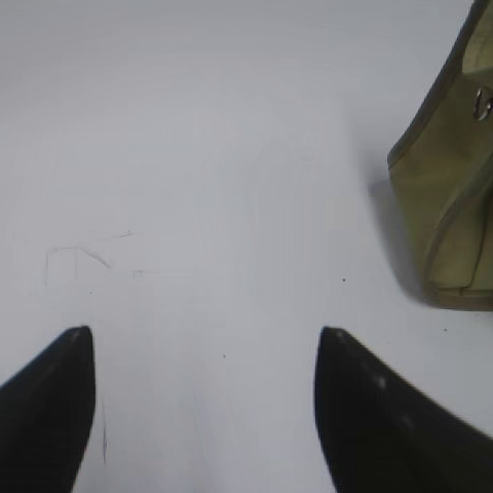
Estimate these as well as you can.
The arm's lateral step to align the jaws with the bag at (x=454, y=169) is 14.7cm to the right.
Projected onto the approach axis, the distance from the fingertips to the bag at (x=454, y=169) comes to 18.9cm.
